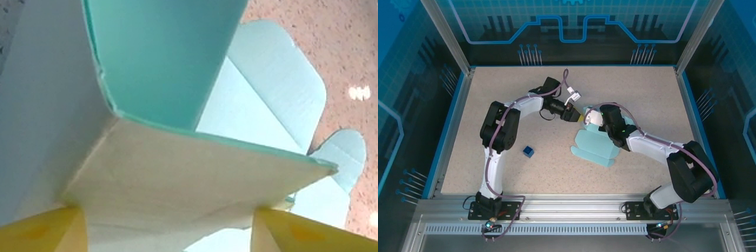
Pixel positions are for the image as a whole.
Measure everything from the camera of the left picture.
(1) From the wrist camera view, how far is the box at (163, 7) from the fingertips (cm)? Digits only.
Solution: 4.6
